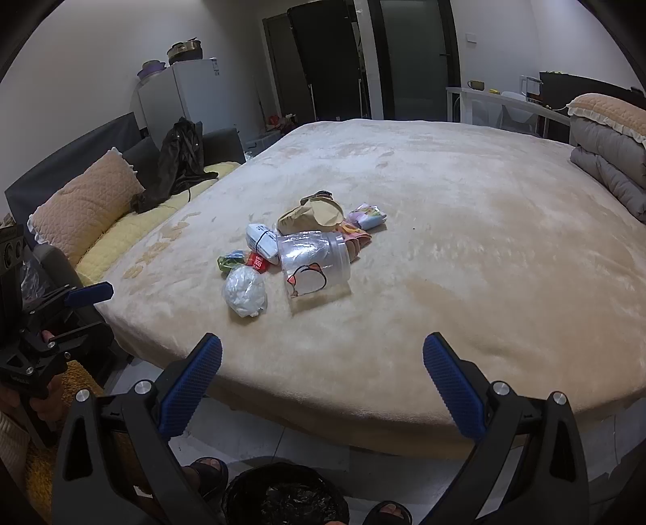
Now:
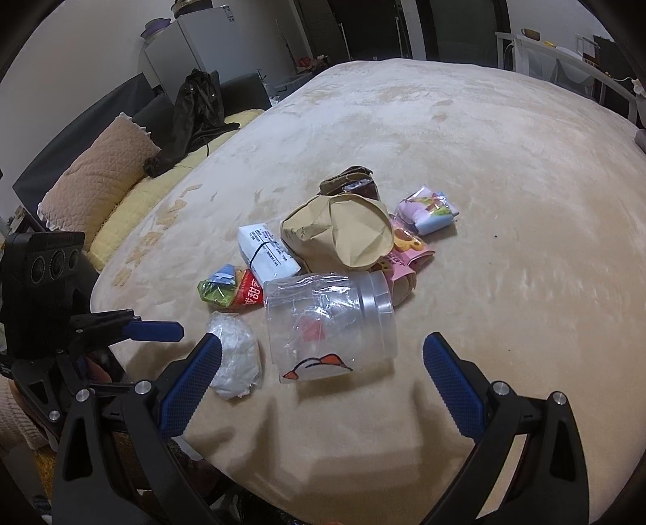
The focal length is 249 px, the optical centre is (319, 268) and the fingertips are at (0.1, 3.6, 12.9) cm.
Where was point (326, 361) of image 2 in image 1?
[311, 267]
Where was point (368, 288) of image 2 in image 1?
[333, 237]
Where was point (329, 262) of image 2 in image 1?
[311, 223]
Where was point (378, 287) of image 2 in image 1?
[338, 237]
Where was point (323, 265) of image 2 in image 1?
[307, 226]
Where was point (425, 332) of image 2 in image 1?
[368, 274]
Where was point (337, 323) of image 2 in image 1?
[316, 249]
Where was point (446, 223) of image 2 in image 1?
[378, 222]
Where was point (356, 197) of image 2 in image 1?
[323, 199]
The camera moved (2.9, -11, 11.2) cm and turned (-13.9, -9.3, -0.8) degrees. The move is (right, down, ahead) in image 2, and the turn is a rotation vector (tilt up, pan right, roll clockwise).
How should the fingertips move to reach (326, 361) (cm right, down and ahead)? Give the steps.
Match in image 1: (311, 267)
Lens distortion: small
Corrected for the turn = (311, 267) rotated by (13.9, 9.3, 0.8) degrees = (353, 205)
Parallax in y = 205 - 361 = -156 px
Pixels from centre = 205 - 268 = -63 px
Depth = (focal length * move down - pixels from centre * move ahead) / parallax = (249 * (-11) - (-63) * 11.2) / (-156) = (-2739 - (-705.6)) / (-156) = -2033.4 / (-156) = 13.0 cm
Right of the camera ≈ 0.3 cm
Down from the camera ≈ 5.1 cm
From the fingertips = (right, down, depth) - fingertips = (0.3, 5.1, 13.0) - (0.1, 3.6, 12.9) = (0.2, 1.5, 0.1) cm
Between the fingers? maybe
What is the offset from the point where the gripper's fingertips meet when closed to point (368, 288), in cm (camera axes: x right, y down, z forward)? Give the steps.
Match in image 1: (333, 237)
Lens distortion: small
Corrected for the turn = (333, 237) rotated by (13.9, 9.3, 0.8) degrees = (378, 171)
Parallax in y = 171 - 288 = -117 px
Pixels from centre = 171 - 268 = -97 px
Depth = (focal length * move down - pixels from centre * move ahead) / parallax = (249 * (-11) - (-97) * 11.2) / (-117) = (-2739 - (-1086.4)) / (-117) = -1652.6 / (-117) = 14.1 cm
Right of the camera = (x - centre x) * depth / focal length = (368 - 319) * 14.1 / 249 = 2.8 cm
Down from the camera = (y - centre y) * depth / focal length = (288 - 268) * 14.1 / 249 = 1.1 cm
From the fingertips = (right, down, depth) - fingertips = (2.8, 1.1, 14.1) - (0.1, 3.6, 12.9) = (2.7, -2.5, 1.2) cm
Between the fingers? no
